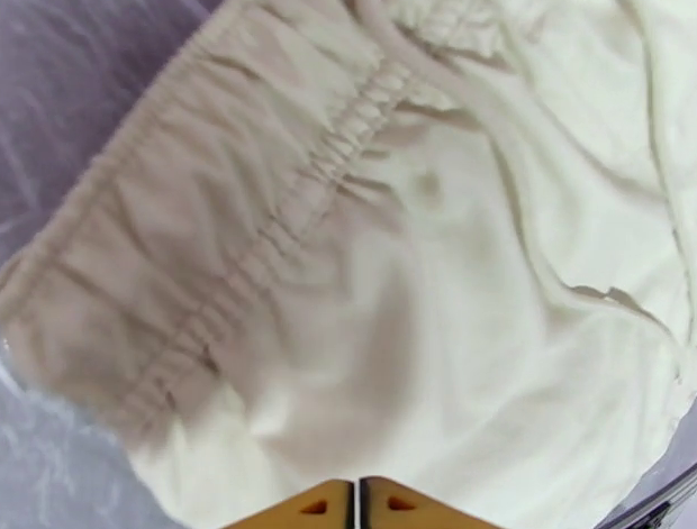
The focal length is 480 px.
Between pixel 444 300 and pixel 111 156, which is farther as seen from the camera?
pixel 444 300

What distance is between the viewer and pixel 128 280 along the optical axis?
0.341 feet

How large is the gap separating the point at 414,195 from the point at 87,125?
0.09 m

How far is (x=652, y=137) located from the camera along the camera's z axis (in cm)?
15.9

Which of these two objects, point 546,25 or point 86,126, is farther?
point 546,25

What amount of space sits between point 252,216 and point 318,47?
0.04 m

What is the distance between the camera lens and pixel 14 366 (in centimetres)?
9.8

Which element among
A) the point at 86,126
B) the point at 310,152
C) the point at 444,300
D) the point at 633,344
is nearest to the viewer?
the point at 86,126

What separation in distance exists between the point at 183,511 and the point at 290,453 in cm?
4.0

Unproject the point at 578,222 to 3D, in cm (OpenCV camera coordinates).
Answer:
(8.2, -1.5, 15.4)

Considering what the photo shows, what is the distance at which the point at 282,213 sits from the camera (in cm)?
11.4

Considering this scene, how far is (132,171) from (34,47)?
0.04 metres

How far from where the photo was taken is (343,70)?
0.11 metres

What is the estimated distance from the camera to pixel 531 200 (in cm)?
14.1

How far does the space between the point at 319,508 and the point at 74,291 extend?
73 millimetres

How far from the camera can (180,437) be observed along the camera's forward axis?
11.6 cm

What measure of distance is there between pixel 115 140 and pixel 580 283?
0.16m

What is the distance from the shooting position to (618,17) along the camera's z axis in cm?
13.4

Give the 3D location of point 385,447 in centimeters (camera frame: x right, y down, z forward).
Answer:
(1.1, 5.5, 13.5)

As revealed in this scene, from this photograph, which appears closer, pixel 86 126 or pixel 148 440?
pixel 86 126

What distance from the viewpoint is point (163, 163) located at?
0.326 ft

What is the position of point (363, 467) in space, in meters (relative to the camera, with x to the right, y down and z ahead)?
(0.004, 0.061, 0.134)

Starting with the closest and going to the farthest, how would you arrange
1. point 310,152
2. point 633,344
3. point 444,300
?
point 310,152 → point 444,300 → point 633,344
